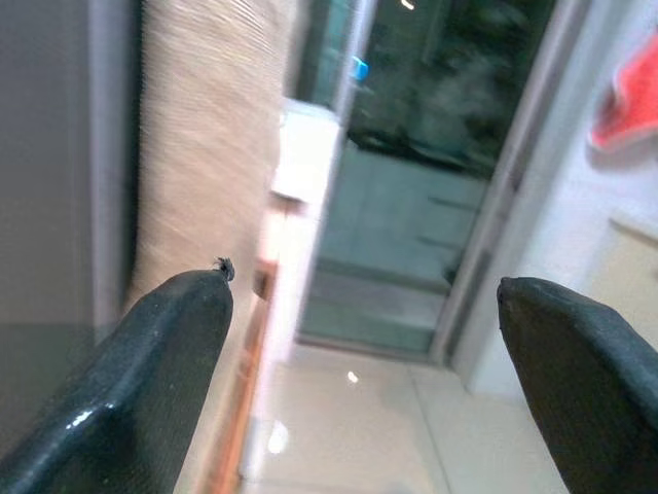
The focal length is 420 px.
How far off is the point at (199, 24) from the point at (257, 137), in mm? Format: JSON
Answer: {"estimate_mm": 50}
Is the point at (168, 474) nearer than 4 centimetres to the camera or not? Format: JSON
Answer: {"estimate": false}
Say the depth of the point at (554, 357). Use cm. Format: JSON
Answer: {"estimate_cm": 7.7}
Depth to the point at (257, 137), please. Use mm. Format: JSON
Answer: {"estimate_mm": 182}
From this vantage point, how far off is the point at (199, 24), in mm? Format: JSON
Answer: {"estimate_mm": 143}
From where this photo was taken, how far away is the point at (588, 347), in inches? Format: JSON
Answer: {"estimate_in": 2.7}
